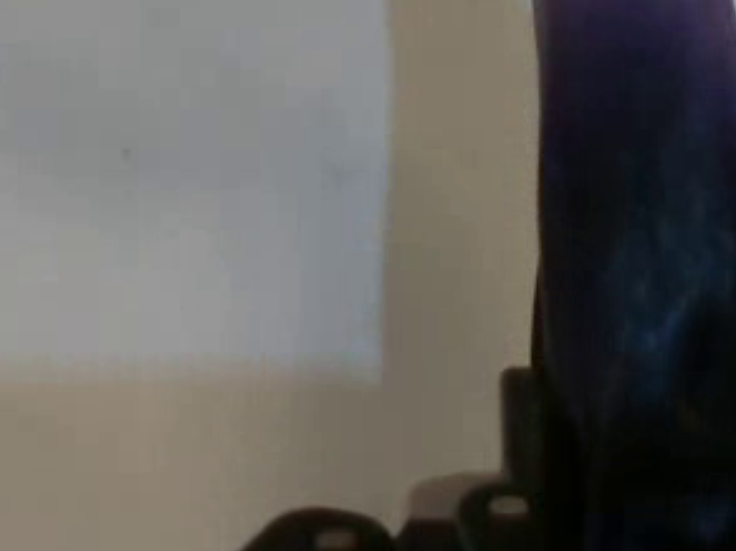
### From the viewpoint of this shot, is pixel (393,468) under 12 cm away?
no

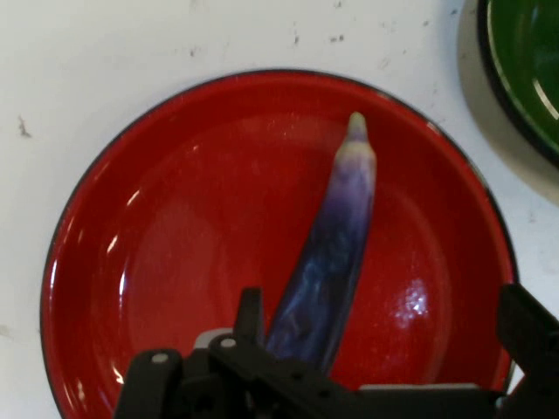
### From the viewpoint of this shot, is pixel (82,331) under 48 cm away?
yes

